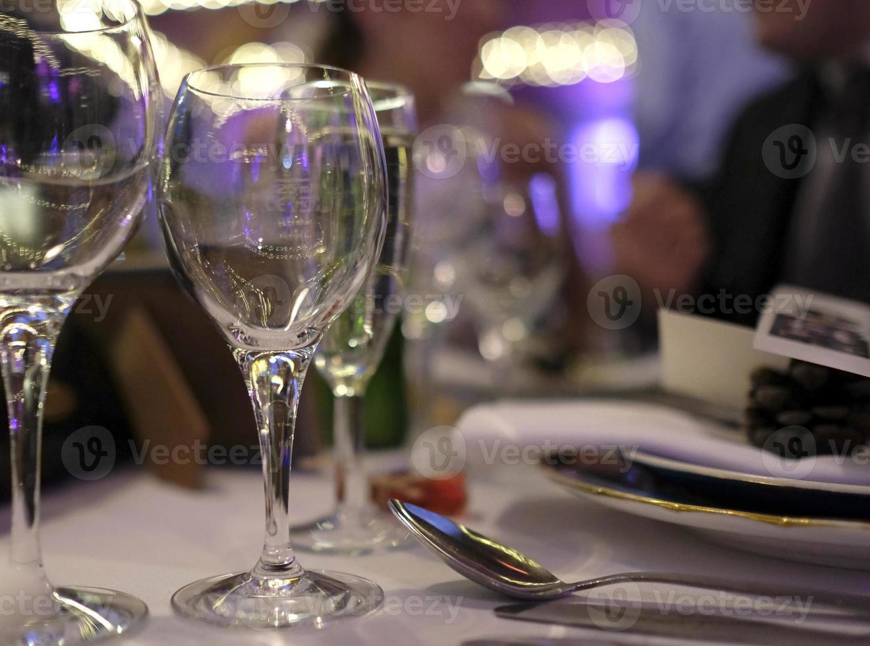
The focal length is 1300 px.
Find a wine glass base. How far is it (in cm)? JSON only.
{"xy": [279, 600], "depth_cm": 40.0}
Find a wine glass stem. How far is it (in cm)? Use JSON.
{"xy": [277, 447], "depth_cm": 40.9}
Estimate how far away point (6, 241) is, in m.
0.38
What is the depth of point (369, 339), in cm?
50.7
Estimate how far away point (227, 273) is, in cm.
39.3
